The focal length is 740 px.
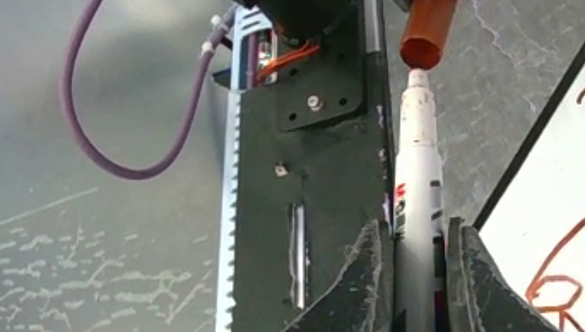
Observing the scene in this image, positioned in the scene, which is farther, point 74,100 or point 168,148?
point 74,100

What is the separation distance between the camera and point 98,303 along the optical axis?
0.567m

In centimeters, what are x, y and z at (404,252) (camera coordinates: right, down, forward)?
(1.9, 1.5, 12.4)

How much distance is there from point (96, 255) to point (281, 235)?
16.2cm

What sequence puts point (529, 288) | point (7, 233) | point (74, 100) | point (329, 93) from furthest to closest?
point (74, 100), point (7, 233), point (329, 93), point (529, 288)

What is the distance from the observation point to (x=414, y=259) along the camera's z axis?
0.401 feet

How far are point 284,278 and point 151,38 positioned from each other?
290 mm

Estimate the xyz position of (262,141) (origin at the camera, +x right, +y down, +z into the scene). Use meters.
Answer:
(-0.020, -0.018, 0.553)

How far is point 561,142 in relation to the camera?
310 mm

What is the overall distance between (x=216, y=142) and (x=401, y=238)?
1.497 ft

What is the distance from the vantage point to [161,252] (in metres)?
0.558

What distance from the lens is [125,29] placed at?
707 mm

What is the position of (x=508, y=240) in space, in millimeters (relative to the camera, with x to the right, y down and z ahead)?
(105, 36, 347)

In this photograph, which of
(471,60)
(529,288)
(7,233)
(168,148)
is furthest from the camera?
(7,233)

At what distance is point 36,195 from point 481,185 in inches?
15.22

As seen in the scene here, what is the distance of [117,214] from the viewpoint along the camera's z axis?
1.968 ft

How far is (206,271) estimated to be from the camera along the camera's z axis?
52.8 cm

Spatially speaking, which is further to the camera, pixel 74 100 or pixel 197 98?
pixel 74 100

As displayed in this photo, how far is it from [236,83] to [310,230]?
0.510ft

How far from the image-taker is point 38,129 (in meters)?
0.700

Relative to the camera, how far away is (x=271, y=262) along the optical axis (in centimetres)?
50.2

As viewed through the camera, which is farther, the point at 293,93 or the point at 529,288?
the point at 293,93

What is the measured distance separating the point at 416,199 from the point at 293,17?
408 mm
